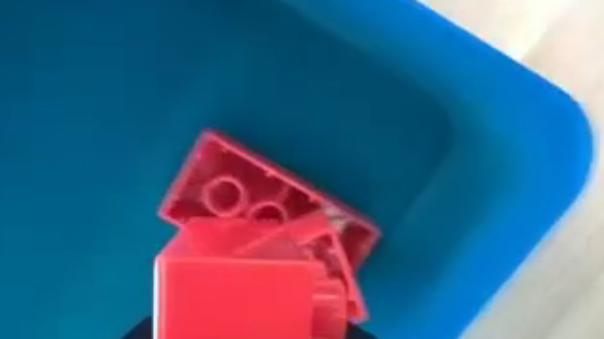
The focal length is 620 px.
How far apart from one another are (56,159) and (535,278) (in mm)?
180

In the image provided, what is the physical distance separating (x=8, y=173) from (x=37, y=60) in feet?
0.142

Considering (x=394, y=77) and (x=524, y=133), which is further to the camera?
(x=394, y=77)

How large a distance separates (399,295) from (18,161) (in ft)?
0.478

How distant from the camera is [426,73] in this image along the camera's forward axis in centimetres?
21.4

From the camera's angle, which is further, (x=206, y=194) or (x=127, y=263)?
(x=127, y=263)

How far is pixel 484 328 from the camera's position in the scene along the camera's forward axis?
242 millimetres

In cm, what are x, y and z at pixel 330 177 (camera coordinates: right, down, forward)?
(0.9, 0.3, 22.6)

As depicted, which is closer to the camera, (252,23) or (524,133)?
(524,133)

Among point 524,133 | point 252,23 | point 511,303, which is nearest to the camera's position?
point 524,133

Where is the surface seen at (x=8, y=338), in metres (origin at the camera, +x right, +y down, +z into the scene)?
(-0.118, 0.068, 0.230)

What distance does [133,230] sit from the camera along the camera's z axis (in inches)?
8.89

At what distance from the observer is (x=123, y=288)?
0.229 m

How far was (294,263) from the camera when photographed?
0.262ft

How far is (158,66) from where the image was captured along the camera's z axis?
0.216 m

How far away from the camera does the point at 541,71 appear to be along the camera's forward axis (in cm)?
22.6

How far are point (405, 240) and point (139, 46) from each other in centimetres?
11.6

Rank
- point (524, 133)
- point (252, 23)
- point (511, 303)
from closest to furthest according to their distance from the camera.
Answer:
point (524, 133)
point (252, 23)
point (511, 303)

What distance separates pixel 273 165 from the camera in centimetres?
20.9

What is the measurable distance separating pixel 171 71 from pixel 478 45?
10.6 centimetres

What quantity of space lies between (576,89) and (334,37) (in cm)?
8.1

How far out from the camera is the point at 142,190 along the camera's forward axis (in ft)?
0.733

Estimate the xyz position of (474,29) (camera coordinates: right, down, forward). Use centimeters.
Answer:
(5.5, -4.5, 22.2)
